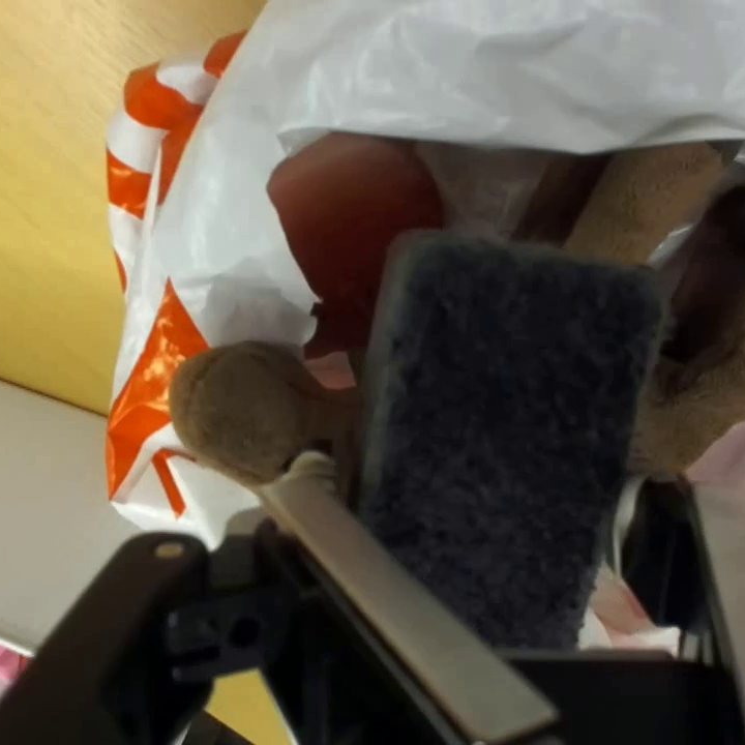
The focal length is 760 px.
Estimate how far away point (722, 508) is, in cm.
13.2
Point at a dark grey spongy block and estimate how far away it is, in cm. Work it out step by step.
Pixel: (514, 334)
Edges: (365, 413), (624, 468)
Size in pixels = √((624 − 365)² + (468 − 413)²) = 265 px
Actual size ≈ 4.9 cm
Distance = focal length × actual size ÷ size in pixels = 760 × 4.9 ÷ 265 = 14.1 cm
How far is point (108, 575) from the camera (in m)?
0.10
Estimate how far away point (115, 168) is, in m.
0.25
